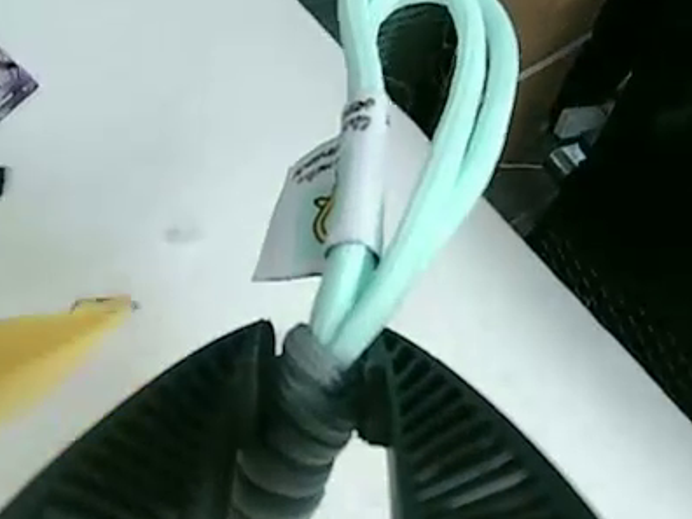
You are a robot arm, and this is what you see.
The camera sees the spot at pixel (76,348) at a depth of 0.208 m.
The straight-line distance between the spot at pixel (84,273) and the spot at pixel (406,144) is 0.267 m.
With the spot at pixel (84,273) set to zero depth, the spot at pixel (549,13) sits at 0.871 m.
The distance between the camera and the spot at pixel (212,56) comes out to 0.589 m.
The image puts the spot at pixel (406,144) at a depth of 0.608 m.
By my estimate, the spot at pixel (182,37) is 0.590 m from the camera.
distance from the spot at pixel (212,56) to the spot at pixel (182,37) is roughly 0.027 m
